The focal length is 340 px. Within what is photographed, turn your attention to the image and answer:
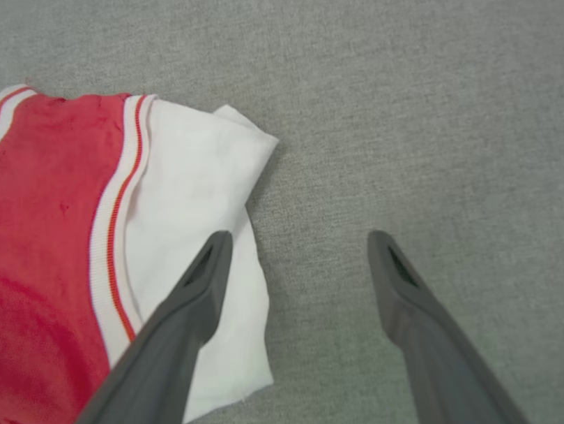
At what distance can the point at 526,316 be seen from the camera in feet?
0.423

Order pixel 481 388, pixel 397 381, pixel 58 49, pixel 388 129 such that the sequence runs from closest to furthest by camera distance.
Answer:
pixel 481 388
pixel 397 381
pixel 388 129
pixel 58 49

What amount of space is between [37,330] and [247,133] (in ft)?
0.420

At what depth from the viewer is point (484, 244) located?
13.8cm

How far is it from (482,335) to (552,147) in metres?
0.087

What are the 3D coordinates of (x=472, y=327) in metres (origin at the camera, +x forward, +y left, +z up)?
(0.132, -0.077, -0.047)

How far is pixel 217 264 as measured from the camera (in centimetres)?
9.1

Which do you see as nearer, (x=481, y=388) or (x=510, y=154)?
(x=481, y=388)

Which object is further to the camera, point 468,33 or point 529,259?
point 468,33

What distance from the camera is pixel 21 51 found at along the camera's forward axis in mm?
208

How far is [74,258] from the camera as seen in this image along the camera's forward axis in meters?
0.155

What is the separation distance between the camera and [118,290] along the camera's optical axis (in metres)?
0.148

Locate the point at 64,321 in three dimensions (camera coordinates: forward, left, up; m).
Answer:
(0.151, 0.097, -0.049)

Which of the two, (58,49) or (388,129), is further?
(58,49)

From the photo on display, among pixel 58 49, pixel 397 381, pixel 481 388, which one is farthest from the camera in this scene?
pixel 58 49

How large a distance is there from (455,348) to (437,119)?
0.117 metres

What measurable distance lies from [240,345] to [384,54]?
14.9 cm

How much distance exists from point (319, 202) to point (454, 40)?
10.3 centimetres

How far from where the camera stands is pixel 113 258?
0.496 ft

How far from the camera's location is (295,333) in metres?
0.145

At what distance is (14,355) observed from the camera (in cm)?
14.5

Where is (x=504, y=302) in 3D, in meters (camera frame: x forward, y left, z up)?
(0.132, -0.090, -0.037)

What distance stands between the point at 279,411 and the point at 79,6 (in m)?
0.252
